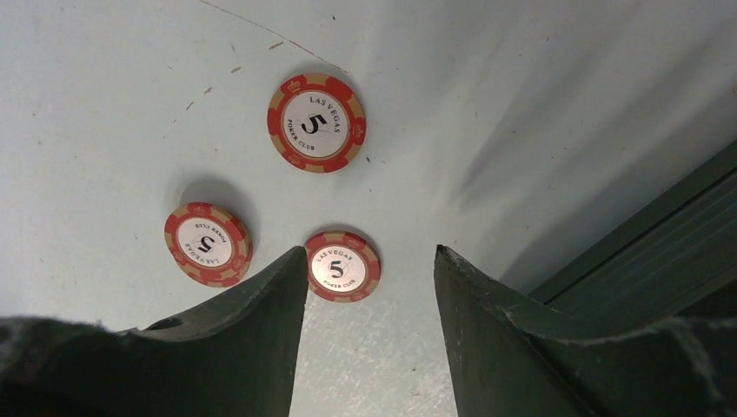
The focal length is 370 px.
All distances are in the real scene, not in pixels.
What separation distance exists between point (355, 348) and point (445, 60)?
0.150 m

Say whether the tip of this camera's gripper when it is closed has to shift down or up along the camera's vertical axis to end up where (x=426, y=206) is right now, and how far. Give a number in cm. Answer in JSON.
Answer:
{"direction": "up", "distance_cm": 1.9}

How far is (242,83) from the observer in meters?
0.147

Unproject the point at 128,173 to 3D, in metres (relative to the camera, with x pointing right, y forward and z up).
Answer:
(-0.113, 0.171, 0.017)

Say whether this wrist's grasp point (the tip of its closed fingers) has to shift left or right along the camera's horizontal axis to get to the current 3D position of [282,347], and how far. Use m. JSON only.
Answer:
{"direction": "left", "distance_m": 0.025}

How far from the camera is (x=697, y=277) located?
0.108 m

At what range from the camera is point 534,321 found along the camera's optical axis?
0.074 m

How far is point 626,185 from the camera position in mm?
146

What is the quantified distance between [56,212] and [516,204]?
22.1 centimetres

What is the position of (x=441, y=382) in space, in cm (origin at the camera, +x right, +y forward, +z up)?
(3.8, 20.6, -9.5)

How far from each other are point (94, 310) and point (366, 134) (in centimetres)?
19.3

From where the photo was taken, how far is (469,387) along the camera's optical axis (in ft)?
0.318

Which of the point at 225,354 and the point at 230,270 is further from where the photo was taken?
the point at 230,270

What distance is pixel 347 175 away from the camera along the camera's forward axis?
0.520ft

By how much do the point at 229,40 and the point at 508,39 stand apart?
102 millimetres

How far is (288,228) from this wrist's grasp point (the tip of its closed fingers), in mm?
46

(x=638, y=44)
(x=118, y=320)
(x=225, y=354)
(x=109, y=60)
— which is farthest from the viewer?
(x=118, y=320)

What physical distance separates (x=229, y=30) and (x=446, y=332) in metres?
0.135

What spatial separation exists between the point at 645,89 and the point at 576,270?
7.0 cm

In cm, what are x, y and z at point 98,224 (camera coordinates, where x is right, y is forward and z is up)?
(-13.7, 18.6, -0.7)

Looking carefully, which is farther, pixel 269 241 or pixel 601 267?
pixel 269 241

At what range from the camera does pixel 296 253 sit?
5.15 inches

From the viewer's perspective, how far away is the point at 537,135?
142mm

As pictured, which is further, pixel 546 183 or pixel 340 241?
pixel 340 241

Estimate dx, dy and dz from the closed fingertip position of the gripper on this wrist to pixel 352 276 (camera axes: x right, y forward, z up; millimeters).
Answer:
(-9, 29, -15)

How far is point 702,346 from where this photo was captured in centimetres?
3.3

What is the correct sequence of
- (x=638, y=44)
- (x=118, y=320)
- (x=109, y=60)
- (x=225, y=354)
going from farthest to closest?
(x=118, y=320), (x=109, y=60), (x=638, y=44), (x=225, y=354)
